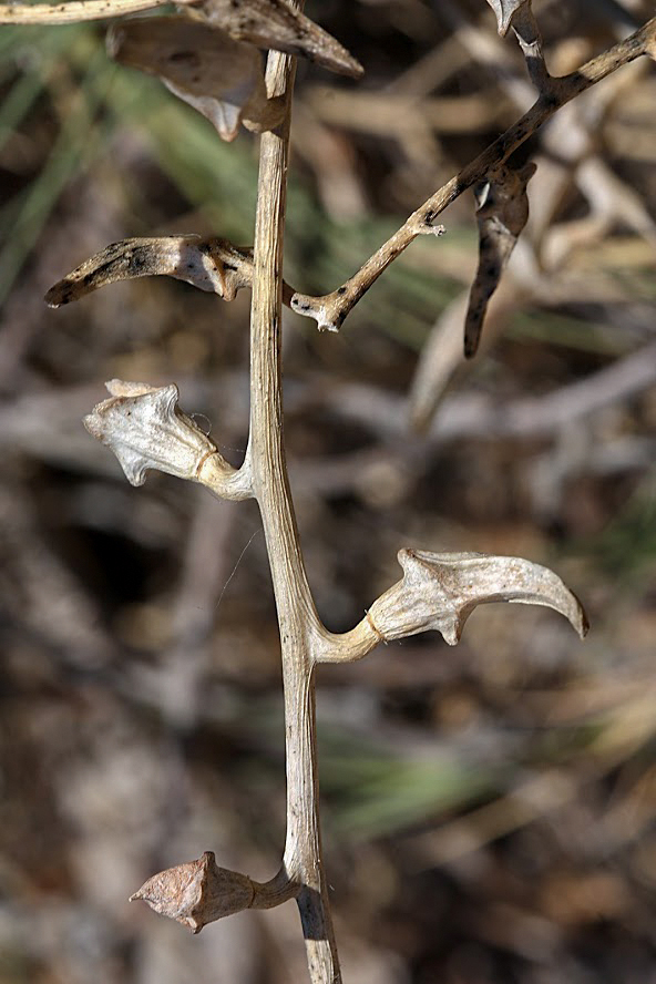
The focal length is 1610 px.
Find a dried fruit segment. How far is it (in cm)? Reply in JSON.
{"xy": [495, 242], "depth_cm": 14.3}
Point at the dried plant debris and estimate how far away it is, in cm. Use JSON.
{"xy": [463, 592], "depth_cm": 12.7}
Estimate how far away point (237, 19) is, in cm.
10.7
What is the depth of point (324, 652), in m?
0.129
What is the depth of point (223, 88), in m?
0.110
